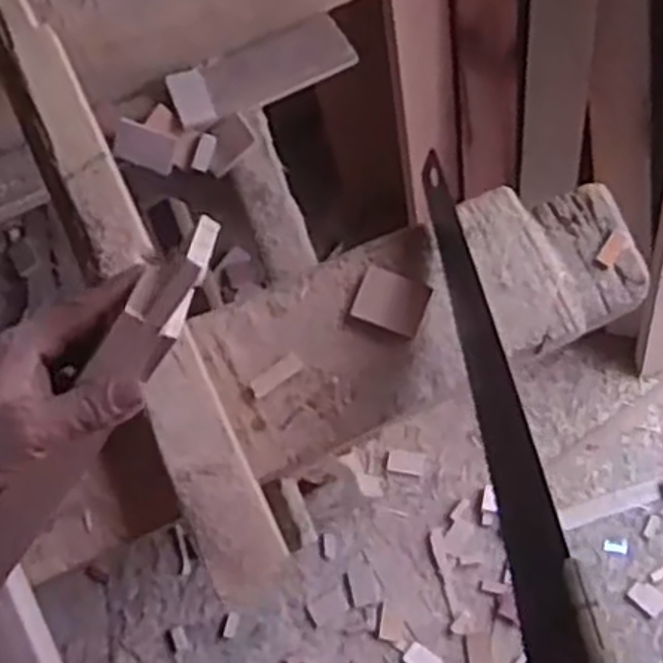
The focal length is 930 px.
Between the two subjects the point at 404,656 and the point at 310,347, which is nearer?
the point at 310,347

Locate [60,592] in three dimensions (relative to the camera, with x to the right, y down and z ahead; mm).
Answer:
(-386, 375, 1354)

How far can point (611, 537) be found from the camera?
134.6 cm

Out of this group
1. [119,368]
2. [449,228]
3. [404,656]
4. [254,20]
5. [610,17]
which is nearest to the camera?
[119,368]

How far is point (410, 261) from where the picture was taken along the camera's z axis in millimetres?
738

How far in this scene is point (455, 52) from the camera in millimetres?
1101

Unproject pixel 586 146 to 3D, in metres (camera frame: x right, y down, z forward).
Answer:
(0.312, -0.226, 1.128)

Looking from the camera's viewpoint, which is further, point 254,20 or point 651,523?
point 651,523

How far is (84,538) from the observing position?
70.7 centimetres

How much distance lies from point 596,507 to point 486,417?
31.23 inches

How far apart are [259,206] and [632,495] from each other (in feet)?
2.571

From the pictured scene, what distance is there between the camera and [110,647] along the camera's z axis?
1345 millimetres

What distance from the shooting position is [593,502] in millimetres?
1361

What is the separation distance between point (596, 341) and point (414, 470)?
13.54 inches

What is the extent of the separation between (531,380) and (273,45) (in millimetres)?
706

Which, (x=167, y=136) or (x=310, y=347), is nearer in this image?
(x=310, y=347)

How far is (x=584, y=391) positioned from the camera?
1.387 meters

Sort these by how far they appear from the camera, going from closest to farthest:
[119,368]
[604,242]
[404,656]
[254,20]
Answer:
[119,368] → [604,242] → [254,20] → [404,656]

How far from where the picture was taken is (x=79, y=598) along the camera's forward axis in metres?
1.355

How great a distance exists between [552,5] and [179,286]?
2.234 feet

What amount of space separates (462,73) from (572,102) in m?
0.135

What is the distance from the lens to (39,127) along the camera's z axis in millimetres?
743

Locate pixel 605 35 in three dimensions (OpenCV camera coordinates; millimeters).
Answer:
(302, -325, 1017)
